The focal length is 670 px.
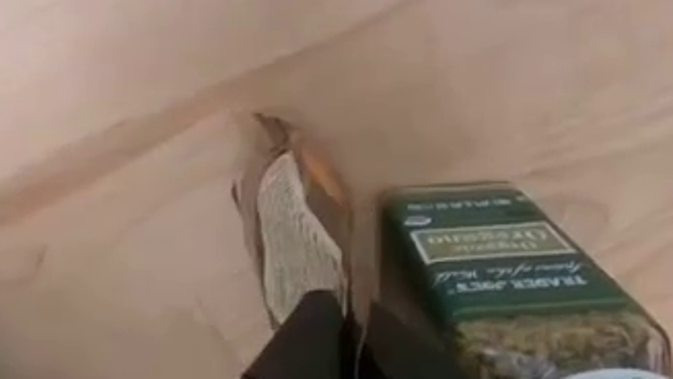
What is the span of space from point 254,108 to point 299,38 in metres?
0.02

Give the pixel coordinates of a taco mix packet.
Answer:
[293, 229]

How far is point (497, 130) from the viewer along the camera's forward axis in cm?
19.9

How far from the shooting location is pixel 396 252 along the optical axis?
6.99 inches

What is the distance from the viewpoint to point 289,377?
0.235 ft

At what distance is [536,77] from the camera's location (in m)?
0.20

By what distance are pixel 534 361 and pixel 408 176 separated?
0.292 feet

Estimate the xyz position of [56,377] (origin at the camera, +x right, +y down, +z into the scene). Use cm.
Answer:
(-9.2, 6.2, 20.8)

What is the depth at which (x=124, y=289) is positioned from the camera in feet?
0.66

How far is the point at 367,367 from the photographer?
7.9 cm

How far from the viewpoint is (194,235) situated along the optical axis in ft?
0.65

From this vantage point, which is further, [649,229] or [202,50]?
[649,229]

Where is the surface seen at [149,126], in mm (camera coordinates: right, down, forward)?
(-53, -18, 184)

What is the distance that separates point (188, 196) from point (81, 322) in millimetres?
55

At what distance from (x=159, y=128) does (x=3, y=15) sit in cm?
5.0

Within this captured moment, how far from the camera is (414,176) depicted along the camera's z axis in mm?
201
